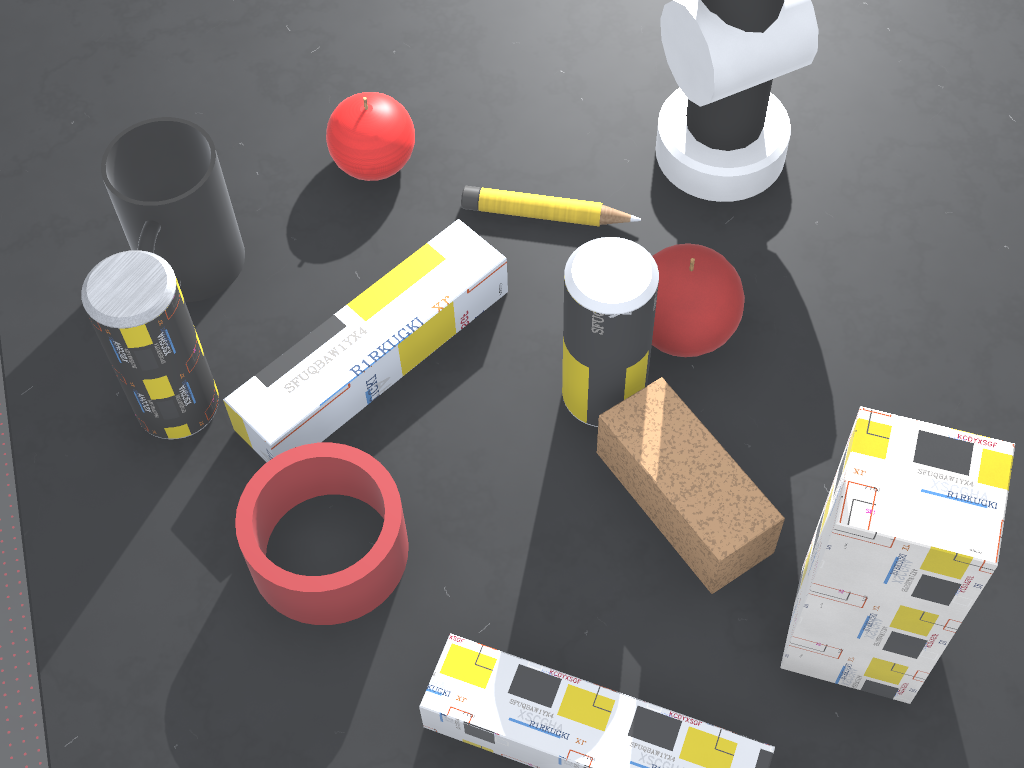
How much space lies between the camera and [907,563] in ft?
2.235

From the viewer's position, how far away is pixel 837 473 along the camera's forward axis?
29.50 inches

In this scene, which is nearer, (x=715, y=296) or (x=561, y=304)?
(x=715, y=296)

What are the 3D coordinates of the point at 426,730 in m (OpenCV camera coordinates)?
(-0.048, 0.194, 0.815)

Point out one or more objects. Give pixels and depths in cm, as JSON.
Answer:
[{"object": "mug", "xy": [181, 221], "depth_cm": 90.1}, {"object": "can", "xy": [607, 325], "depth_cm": 81.2}]

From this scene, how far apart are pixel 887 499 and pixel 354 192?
0.482 meters

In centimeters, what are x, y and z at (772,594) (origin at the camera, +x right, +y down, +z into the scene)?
(15.3, 12.3, 85.3)

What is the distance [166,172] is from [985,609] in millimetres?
582

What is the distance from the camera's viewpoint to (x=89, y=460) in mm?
909

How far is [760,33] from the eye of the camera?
89.7 centimetres

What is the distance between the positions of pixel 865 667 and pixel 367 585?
0.915 feet

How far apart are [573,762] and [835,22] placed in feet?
2.000

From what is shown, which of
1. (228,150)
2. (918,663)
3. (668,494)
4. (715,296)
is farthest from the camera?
(228,150)

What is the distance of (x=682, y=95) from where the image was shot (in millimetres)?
1011

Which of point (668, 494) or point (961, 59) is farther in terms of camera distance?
point (961, 59)

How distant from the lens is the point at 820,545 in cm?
74.1

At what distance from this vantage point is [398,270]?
933 mm

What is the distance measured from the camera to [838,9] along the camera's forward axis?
1.100m
